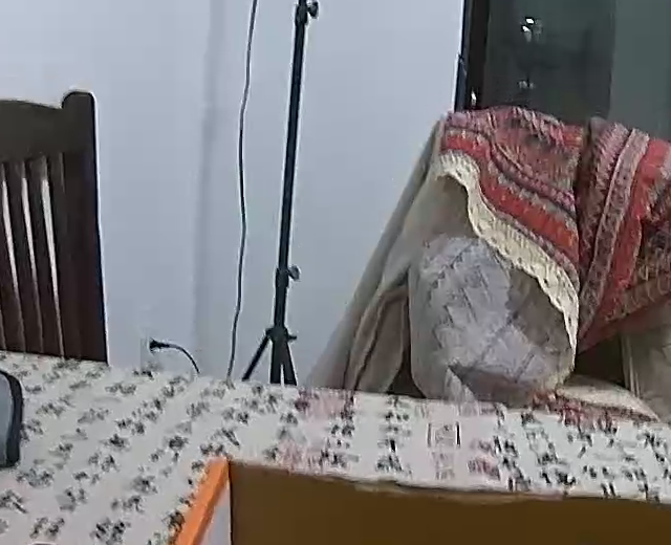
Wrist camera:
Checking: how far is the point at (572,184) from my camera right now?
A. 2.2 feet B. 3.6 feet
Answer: B
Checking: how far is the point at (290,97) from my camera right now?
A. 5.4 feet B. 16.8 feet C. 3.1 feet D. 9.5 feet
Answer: A
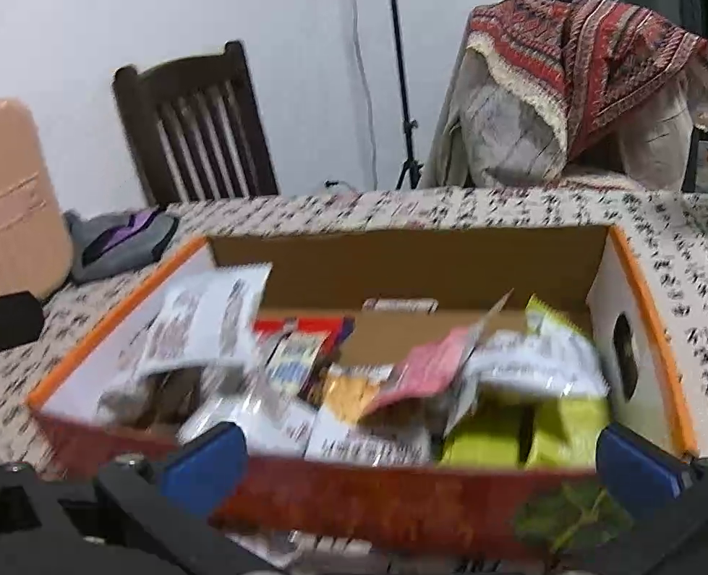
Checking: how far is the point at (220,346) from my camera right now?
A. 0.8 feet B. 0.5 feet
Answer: A
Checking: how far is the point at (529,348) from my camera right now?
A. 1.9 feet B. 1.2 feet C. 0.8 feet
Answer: C
